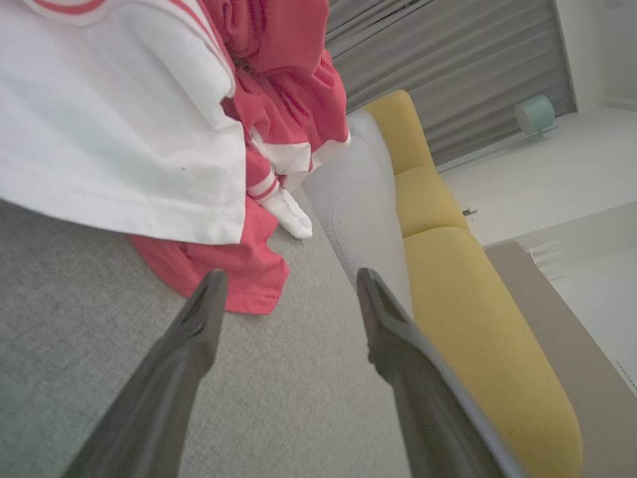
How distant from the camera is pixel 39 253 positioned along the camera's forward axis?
10.9 cm

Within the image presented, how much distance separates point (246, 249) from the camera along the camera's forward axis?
0.17m

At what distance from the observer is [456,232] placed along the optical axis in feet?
5.38

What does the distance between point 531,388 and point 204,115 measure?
38.00 inches

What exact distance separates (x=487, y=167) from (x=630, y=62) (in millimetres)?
1353

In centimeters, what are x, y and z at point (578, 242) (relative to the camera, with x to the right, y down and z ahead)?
(141.4, 2.1, 185.2)

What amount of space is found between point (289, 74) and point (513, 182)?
9.051ft

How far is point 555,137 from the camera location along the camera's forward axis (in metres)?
2.93

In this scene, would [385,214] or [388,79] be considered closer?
[385,214]

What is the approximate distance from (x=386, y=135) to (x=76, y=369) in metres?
2.89

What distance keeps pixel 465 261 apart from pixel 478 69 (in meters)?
2.70

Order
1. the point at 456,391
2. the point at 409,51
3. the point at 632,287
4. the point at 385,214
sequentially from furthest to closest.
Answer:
the point at 409,51 > the point at 632,287 > the point at 385,214 > the point at 456,391

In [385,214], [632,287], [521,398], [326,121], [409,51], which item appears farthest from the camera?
[409,51]

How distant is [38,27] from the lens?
0.10 meters

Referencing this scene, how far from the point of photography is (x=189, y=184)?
13.6cm

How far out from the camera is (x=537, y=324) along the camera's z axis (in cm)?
133.1

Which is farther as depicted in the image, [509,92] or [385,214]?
[509,92]

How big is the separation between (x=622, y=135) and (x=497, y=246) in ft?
4.82

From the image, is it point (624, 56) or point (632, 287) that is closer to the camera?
point (632, 287)

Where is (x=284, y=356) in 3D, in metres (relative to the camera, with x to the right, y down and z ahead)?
(-0.024, 0.082, 0.223)

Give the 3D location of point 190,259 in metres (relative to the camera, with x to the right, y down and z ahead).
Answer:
(-0.064, 0.010, 0.157)

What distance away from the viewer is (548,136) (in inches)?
119.70

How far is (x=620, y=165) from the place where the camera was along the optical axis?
81.76 inches
